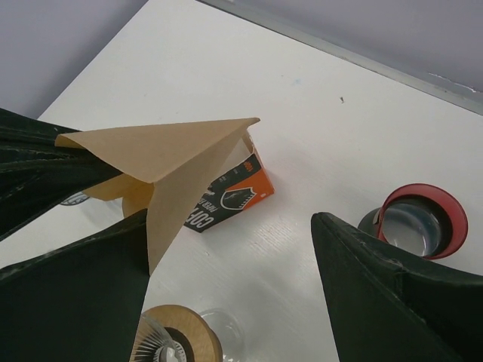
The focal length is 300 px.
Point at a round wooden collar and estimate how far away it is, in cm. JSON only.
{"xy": [186, 327], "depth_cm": 27.5}
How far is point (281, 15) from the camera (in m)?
0.580
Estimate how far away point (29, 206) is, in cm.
13.3
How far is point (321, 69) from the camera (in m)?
0.512
